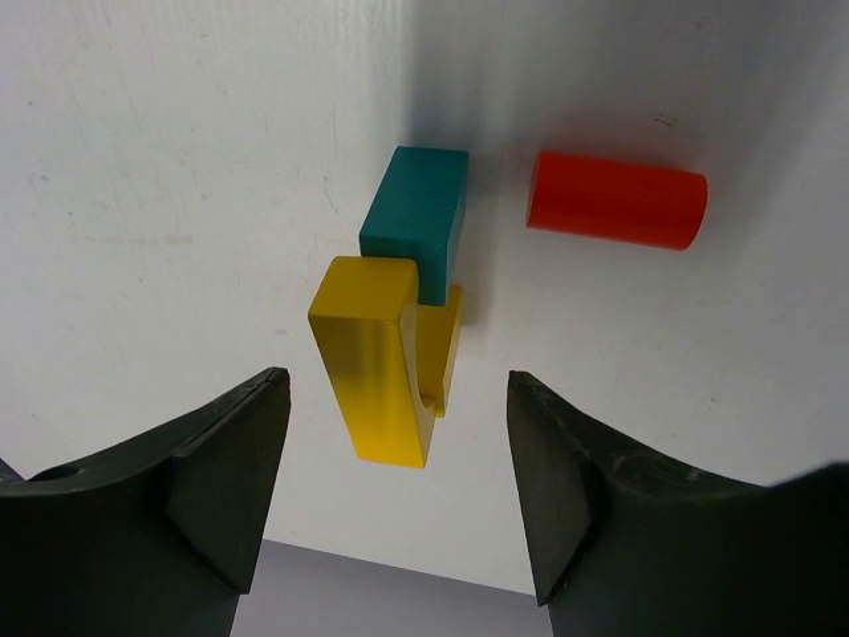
1. To put the red cylinder @ (585, 195) on the opposite side of the teal cube @ (414, 222) in the camera's view, should it be moved left or right?
Left
2. In a mirrored copy of this image, which would be further left, the teal cube @ (414, 222) or the red cylinder @ (585, 195)?
The red cylinder
